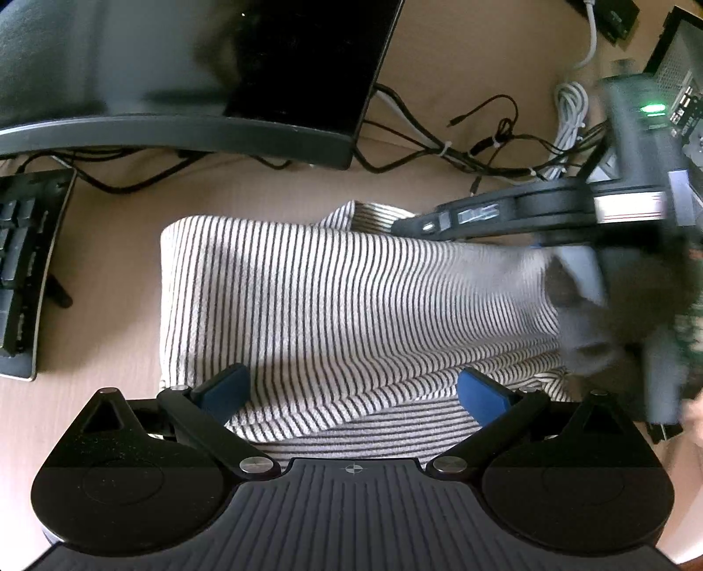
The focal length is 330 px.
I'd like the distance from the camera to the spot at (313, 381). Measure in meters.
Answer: 0.155 m
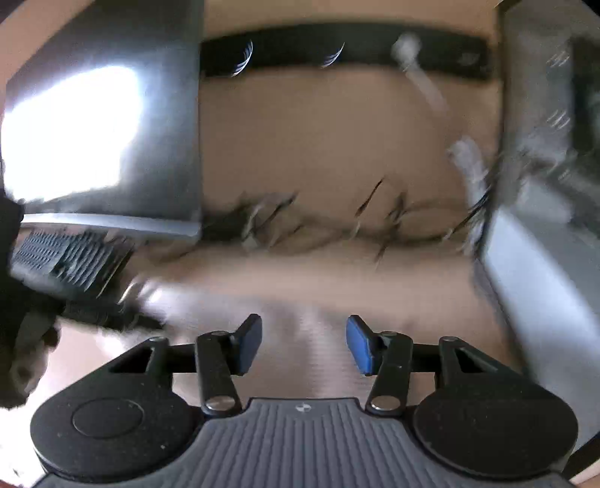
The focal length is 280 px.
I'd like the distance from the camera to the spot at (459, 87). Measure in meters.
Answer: 0.320 m
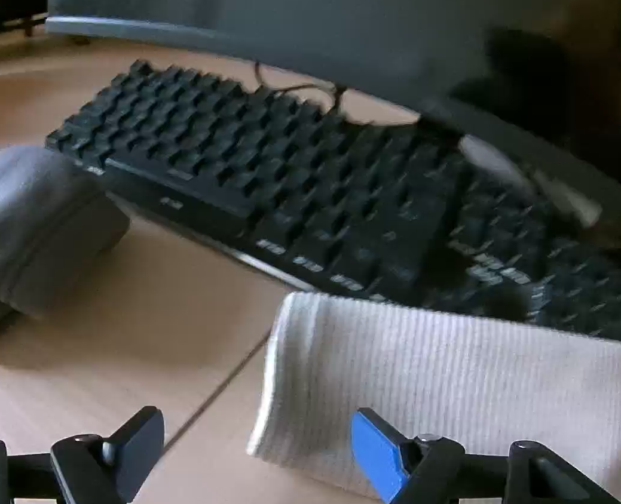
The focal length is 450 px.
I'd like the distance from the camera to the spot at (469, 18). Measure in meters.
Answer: 0.227 m
